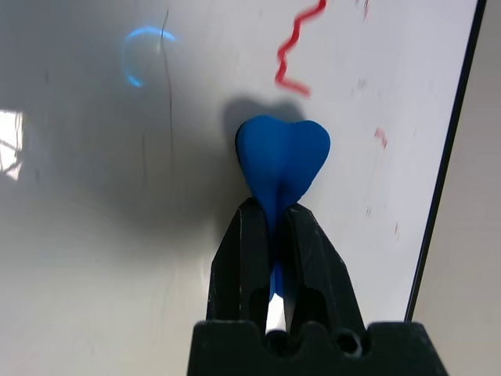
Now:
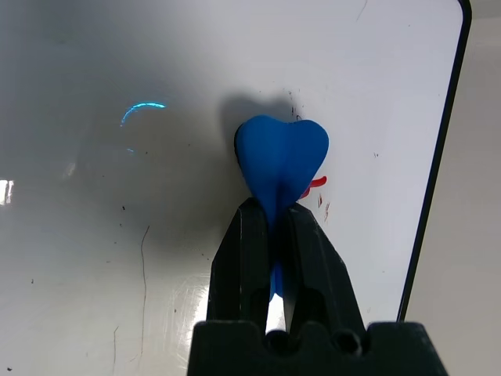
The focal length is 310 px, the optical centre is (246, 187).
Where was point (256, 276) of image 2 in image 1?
on the gripper
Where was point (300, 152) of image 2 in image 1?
moved
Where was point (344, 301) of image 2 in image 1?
on the gripper
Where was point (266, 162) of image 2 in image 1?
moved
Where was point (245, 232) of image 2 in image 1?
on the gripper
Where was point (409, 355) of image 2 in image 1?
on the gripper
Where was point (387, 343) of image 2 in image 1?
on the gripper
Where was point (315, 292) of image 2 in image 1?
on the gripper
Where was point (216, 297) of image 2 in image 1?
on the gripper
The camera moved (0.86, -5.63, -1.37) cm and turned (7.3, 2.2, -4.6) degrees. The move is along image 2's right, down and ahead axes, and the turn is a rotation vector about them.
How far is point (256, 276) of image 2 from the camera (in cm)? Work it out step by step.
Same point in image 1: it moves with the camera, so can't triangulate
Estimated depth ≈ 8.2 cm
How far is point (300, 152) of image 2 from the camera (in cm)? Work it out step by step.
Same point in image 1: it moved, so can't triangulate
Estimated depth ≈ 11.6 cm
